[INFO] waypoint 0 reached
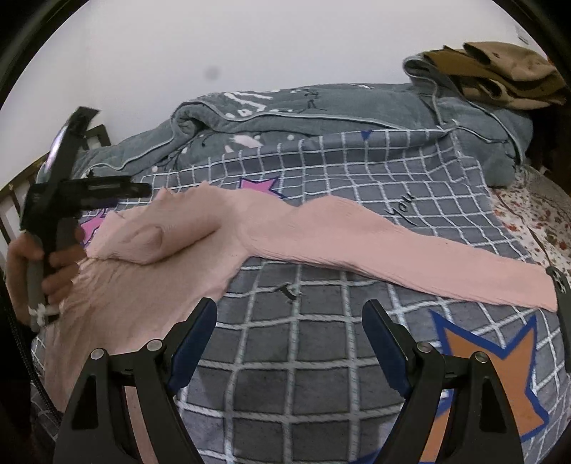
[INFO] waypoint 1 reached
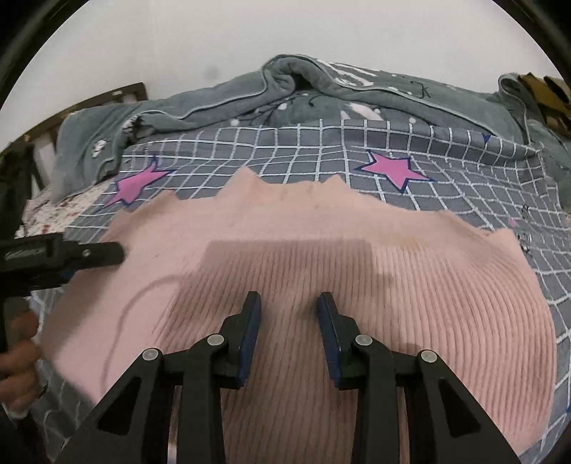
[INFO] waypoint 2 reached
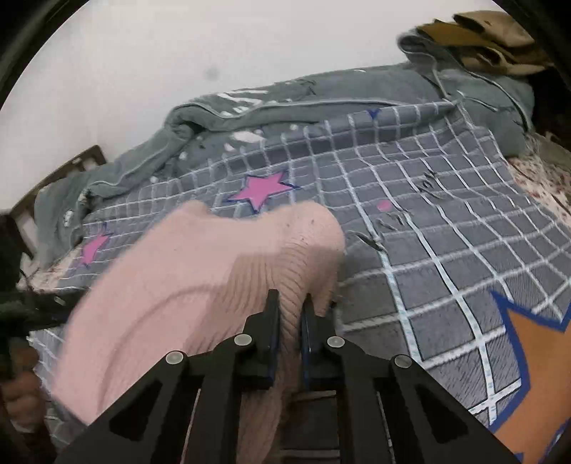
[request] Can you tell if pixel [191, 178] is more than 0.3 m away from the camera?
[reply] yes
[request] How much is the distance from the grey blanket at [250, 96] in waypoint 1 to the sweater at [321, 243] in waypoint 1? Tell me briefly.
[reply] It's about 0.418 m.
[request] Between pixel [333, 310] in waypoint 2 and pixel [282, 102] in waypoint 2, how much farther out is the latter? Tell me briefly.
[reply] Roughly 0.260 m farther from the camera.
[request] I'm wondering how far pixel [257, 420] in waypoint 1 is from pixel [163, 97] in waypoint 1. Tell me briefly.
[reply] Roughly 1.244 m.
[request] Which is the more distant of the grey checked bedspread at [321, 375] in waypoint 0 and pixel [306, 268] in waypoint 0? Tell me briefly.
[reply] I'd go with pixel [306, 268] in waypoint 0.
